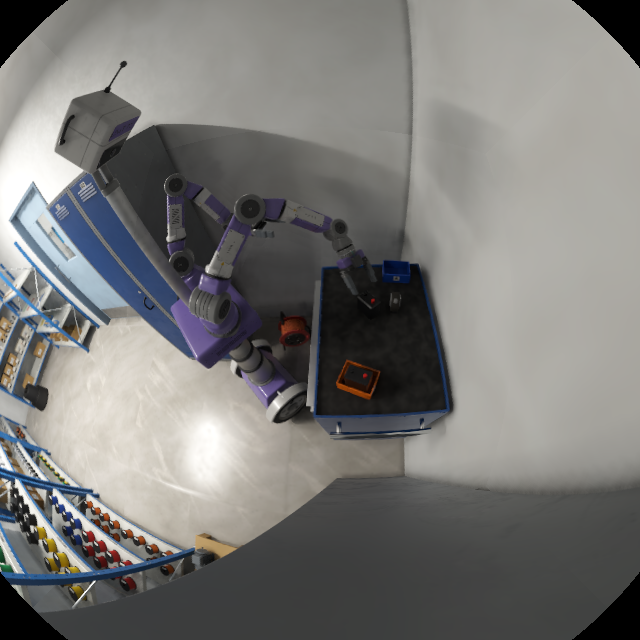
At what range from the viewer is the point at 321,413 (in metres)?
0.78

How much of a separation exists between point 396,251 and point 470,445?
1.25 metres

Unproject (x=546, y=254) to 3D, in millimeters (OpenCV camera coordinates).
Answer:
(379, -110, 276)

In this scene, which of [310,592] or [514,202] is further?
[514,202]

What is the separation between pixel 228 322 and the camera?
80.6 cm

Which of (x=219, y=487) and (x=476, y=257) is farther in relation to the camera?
(x=219, y=487)

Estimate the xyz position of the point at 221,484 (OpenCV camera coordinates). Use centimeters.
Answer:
(-73.9, 123.3, 145.1)

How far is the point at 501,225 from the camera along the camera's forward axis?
0.40 meters

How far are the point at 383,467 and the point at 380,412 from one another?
989mm

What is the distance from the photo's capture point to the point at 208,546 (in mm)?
1081

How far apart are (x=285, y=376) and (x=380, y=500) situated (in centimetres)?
110.7

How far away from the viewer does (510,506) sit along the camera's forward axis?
224mm

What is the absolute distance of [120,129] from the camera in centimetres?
30.6

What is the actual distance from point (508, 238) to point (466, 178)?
252 millimetres

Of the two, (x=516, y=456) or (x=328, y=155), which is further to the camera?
(x=328, y=155)

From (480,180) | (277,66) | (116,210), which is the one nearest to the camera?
(480,180)

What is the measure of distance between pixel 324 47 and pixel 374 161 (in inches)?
24.37

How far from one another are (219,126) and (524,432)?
1536 mm

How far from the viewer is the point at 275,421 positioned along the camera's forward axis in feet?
4.93

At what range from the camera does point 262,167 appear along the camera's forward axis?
1062 mm

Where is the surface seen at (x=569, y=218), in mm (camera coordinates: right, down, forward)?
(368, -150, 204)

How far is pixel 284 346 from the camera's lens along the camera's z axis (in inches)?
79.69

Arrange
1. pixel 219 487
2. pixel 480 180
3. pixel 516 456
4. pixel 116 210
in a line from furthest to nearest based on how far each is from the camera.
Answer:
pixel 219 487
pixel 116 210
pixel 480 180
pixel 516 456
